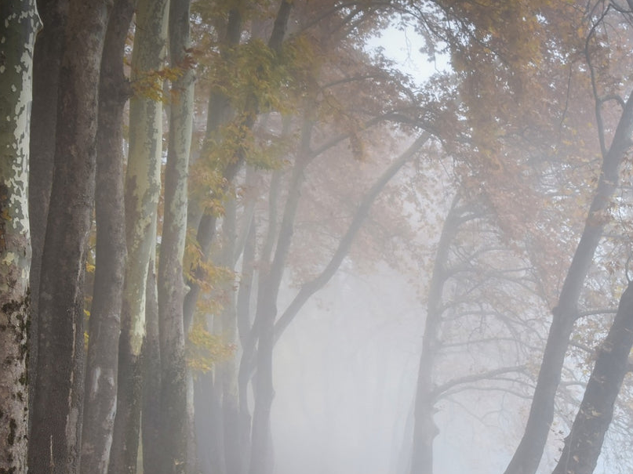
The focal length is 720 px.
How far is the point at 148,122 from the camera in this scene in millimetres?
9837

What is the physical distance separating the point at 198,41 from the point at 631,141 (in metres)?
8.97

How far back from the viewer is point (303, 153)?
18.6m

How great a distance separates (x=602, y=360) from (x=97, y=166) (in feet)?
31.9

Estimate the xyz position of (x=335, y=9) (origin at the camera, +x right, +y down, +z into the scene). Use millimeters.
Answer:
(404, -4797, 15236)

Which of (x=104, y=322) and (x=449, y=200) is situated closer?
(x=104, y=322)

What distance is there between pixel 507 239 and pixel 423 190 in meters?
4.96

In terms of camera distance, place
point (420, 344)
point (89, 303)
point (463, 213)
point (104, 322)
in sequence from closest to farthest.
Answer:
1. point (104, 322)
2. point (89, 303)
3. point (463, 213)
4. point (420, 344)

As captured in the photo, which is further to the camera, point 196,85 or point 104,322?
point 196,85

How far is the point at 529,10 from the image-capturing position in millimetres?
12725

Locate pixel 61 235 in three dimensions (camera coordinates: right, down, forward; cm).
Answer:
(-238, -1, 680)

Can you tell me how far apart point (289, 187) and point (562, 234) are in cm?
796

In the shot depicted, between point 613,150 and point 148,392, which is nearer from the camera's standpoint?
point 148,392

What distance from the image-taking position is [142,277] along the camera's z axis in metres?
9.82

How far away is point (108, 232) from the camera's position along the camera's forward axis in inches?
336

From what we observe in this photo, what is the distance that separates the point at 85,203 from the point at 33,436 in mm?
2232

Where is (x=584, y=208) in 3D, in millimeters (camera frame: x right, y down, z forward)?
(6721, -707, 17856)

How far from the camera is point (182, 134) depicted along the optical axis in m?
11.2

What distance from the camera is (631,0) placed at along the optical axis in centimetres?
1250

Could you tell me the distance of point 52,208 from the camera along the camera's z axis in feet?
22.4

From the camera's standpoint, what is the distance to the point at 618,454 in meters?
21.3

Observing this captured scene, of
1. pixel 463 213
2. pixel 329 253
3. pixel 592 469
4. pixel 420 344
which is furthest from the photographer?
pixel 420 344

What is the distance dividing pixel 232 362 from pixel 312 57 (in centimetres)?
947
